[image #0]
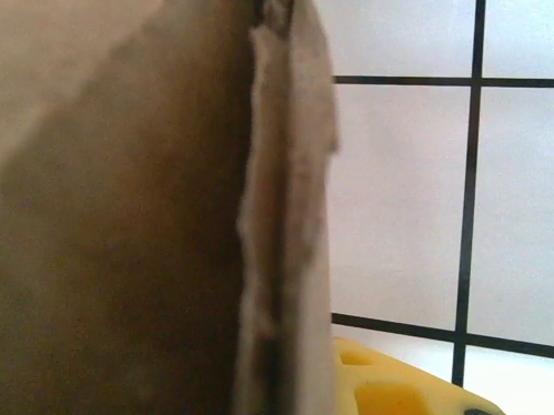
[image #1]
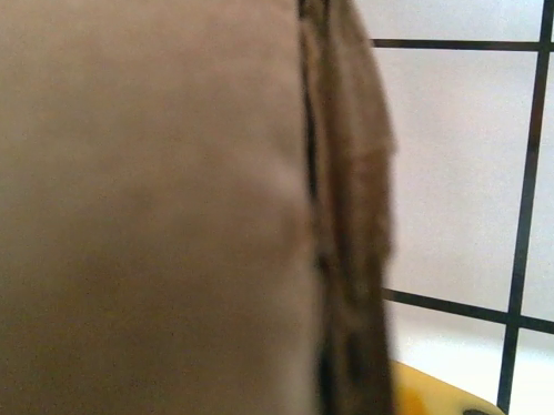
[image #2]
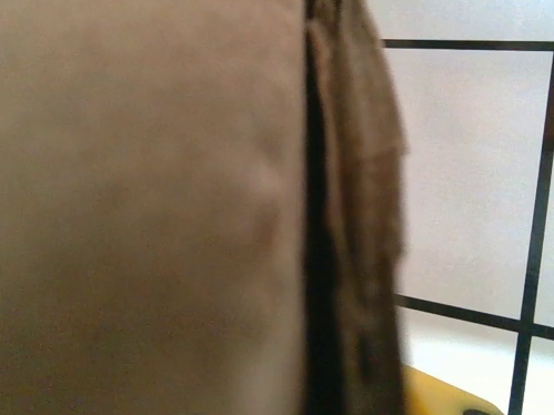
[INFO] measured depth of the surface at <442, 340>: 5.7 inches
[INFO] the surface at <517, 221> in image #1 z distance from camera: 5.8 inches
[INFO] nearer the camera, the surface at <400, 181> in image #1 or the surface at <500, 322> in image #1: the surface at <500, 322> in image #1
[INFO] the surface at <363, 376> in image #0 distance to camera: 2.9 inches
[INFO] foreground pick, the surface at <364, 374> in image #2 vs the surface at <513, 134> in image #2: the surface at <364, 374> in image #2
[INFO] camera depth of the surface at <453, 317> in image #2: 5.7 inches
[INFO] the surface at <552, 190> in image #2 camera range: 5.6 inches
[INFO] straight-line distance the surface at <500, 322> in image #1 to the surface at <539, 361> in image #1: 0.6 inches
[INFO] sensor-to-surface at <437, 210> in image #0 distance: 6.5 inches
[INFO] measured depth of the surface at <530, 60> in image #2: 6.1 inches
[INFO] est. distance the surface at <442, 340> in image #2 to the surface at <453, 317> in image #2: 0.3 inches
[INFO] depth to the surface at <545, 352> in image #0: 5.6 inches
